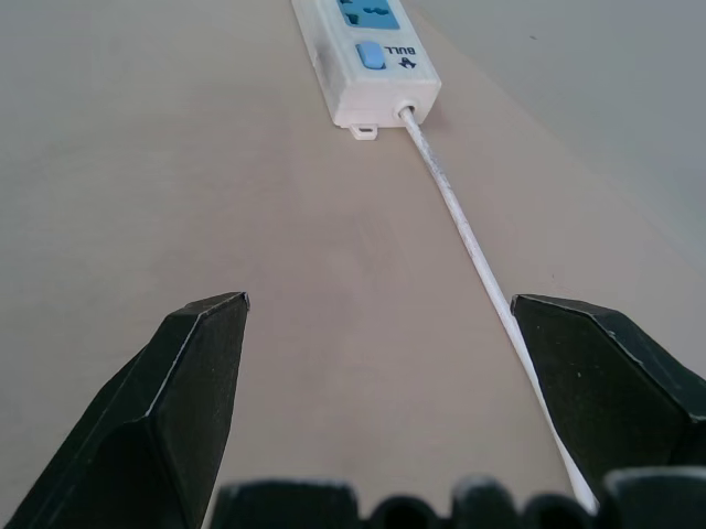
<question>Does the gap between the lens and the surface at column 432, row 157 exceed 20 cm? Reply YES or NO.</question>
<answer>YES.</answer>
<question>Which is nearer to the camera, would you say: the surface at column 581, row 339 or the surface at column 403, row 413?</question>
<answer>The surface at column 581, row 339.</answer>
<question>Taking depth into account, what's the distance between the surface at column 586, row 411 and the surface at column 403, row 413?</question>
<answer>9.4 cm.</answer>
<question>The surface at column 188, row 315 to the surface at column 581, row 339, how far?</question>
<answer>6.9 cm.</answer>
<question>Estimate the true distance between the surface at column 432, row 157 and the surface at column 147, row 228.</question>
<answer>15.1 cm.</answer>
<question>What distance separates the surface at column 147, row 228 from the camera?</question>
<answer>17.8 cm.</answer>
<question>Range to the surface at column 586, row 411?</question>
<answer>7.6 cm.</answer>
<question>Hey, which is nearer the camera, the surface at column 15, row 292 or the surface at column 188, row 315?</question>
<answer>The surface at column 188, row 315.</answer>
